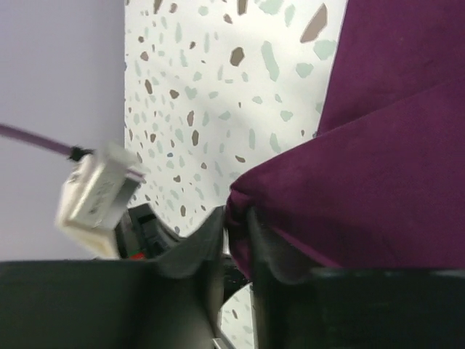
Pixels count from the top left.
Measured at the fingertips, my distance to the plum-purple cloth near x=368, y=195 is 0.082 m.
